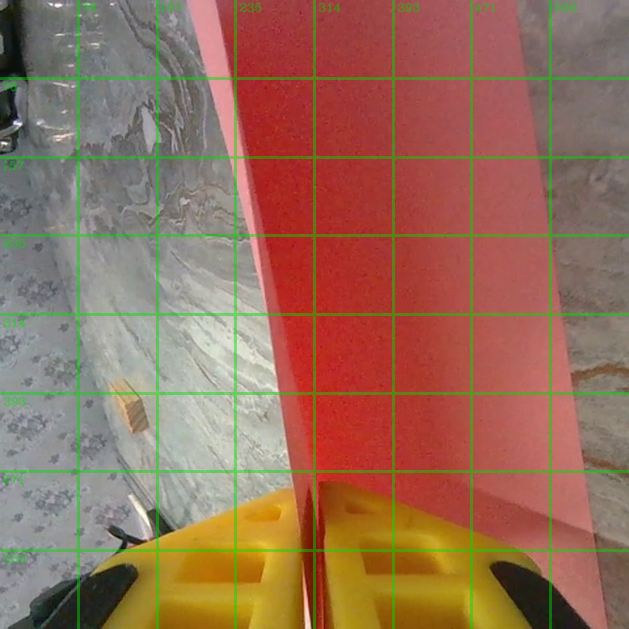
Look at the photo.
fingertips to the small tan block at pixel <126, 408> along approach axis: 11.1 inches
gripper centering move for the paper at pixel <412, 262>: Right by 0.7 inches, then up by 1.6 inches
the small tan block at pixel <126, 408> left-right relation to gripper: Left
